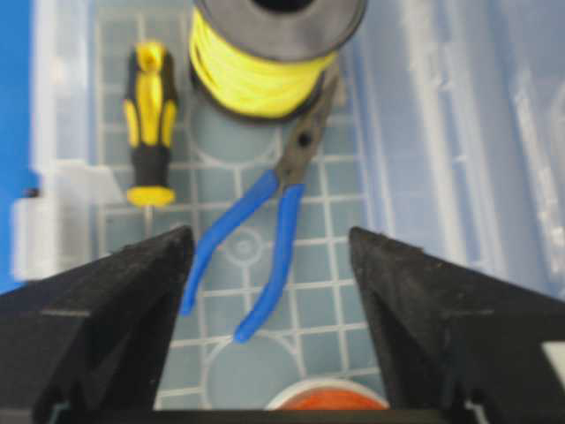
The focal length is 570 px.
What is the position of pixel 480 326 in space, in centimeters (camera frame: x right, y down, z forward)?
(3.0, 1.6, 8.5)

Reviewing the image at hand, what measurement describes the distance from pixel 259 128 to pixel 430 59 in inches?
4.01

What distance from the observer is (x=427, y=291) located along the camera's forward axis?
100mm

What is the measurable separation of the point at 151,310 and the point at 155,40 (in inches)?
9.77

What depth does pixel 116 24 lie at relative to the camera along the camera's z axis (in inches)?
13.33

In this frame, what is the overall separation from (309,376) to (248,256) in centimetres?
7.2

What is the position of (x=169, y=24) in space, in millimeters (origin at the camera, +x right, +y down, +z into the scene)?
(-65, -117, 341)

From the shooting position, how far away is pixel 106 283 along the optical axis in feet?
0.341

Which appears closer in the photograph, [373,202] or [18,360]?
[18,360]

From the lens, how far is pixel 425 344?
99 mm

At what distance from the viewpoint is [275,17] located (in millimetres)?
245

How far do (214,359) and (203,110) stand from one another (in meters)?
0.141

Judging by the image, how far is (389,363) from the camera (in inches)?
4.87

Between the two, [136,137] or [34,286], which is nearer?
[34,286]

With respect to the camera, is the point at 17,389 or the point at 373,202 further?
the point at 373,202

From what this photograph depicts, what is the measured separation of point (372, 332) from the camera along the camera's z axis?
0.136 metres

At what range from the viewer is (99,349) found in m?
0.092

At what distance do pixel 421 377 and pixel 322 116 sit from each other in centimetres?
22.5

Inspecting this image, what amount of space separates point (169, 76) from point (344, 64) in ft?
0.351

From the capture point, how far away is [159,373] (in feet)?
0.418

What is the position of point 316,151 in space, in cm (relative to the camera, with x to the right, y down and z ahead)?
(2.1, -3.8, 31.9)
